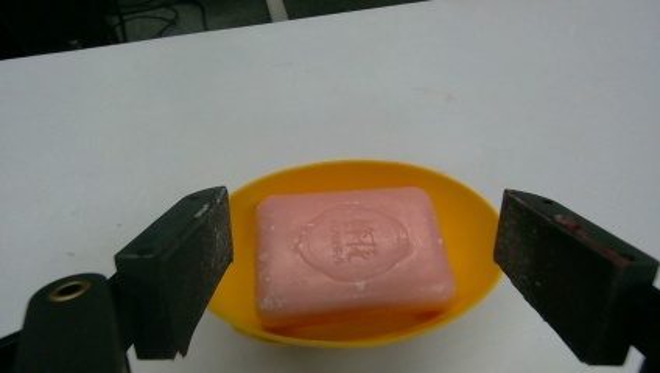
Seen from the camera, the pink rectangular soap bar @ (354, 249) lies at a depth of 13.1 cm.
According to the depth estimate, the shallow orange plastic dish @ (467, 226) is 15.1 cm from the camera.
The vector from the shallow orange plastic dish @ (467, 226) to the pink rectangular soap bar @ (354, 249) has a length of 5.7 cm.
